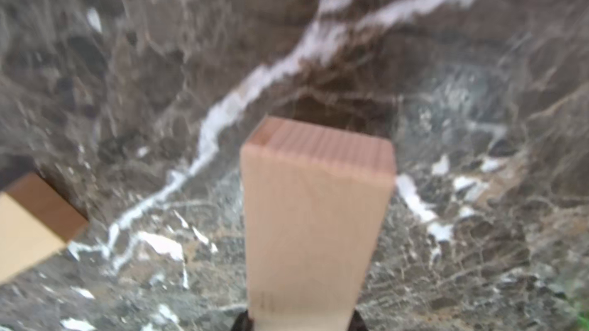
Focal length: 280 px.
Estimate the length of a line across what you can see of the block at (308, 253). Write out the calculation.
Actual span ~ 2.9 cm
Opposite edges: (245, 240), (368, 266)
Apparent span = sqrt((368 - 245)**2 + (266 - 240)**2) = 126 px
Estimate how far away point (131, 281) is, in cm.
15.0
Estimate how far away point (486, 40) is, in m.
0.078
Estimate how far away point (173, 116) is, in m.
0.099
